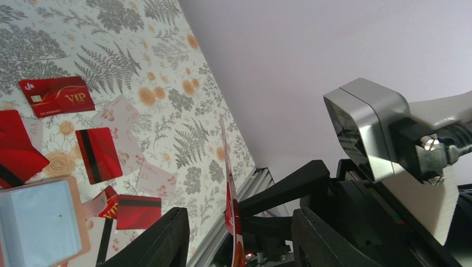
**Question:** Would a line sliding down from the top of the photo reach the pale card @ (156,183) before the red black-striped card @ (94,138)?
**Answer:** no

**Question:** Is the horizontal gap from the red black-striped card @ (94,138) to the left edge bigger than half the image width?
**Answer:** no

